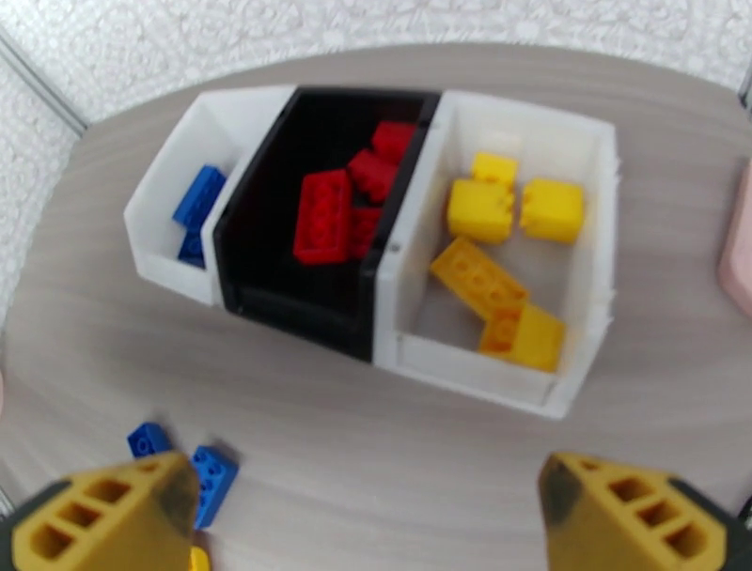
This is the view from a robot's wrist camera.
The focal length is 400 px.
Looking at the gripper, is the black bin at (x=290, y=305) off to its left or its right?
left

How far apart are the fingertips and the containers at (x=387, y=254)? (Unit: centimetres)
14

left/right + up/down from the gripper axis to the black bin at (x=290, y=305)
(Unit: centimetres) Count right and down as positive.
-5, 4

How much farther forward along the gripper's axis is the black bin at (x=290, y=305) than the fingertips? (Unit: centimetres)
16

